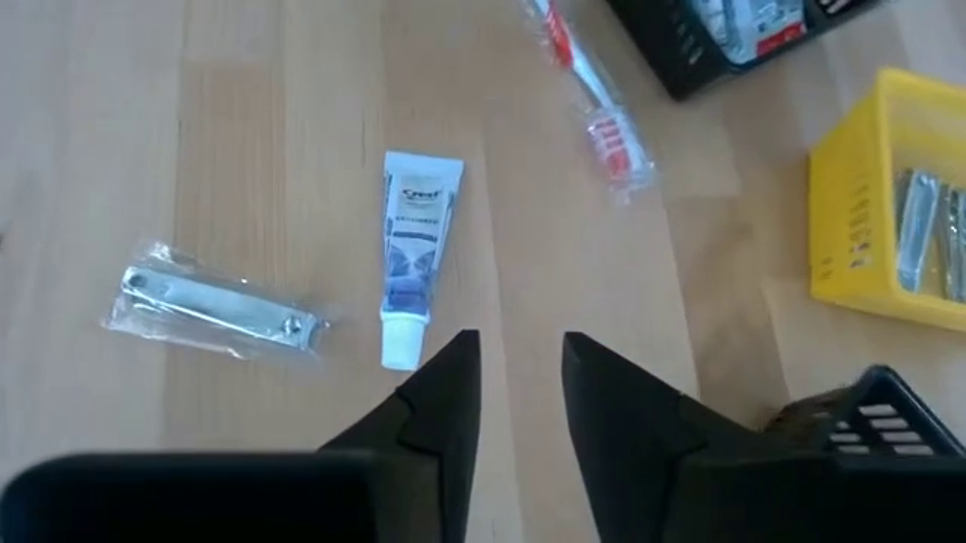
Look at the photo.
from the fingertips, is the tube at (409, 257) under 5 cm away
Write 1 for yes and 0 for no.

0

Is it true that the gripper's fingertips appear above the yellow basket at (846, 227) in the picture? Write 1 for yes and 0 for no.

0

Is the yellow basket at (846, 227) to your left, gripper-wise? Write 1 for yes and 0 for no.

0

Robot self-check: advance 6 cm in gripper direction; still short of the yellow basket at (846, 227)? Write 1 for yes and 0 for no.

1

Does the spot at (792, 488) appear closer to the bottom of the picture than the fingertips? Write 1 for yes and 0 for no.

1

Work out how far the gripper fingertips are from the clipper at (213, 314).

14.9 cm

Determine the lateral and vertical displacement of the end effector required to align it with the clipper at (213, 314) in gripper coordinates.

left 11.9 cm, down 3.1 cm

